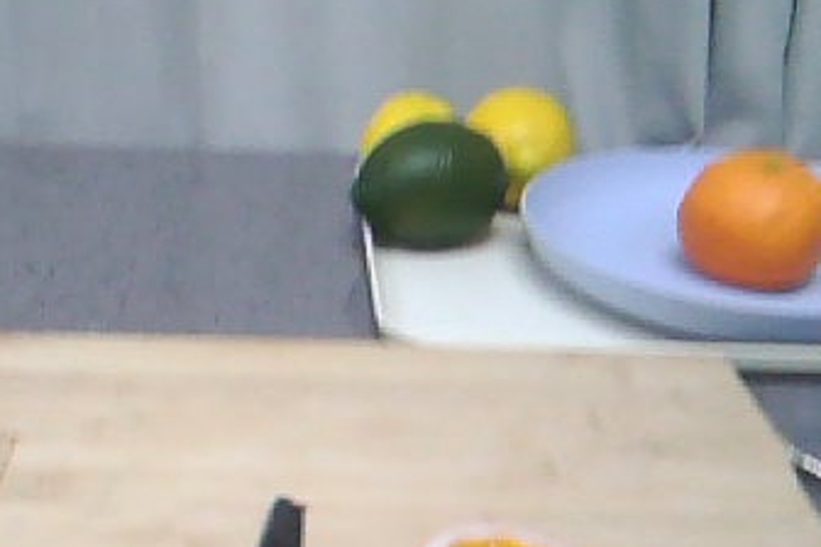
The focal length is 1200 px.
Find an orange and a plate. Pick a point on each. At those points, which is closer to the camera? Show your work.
Orange: pixel (756, 213), depth ≈ 58.4 cm
Plate: pixel (599, 213), depth ≈ 69.4 cm
Comparison: 58.4 < 69.4
Answer: orange
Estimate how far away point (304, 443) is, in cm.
46.6
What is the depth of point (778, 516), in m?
0.43
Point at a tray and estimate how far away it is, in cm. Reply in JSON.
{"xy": [480, 296], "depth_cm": 63.2}
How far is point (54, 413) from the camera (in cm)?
48.1
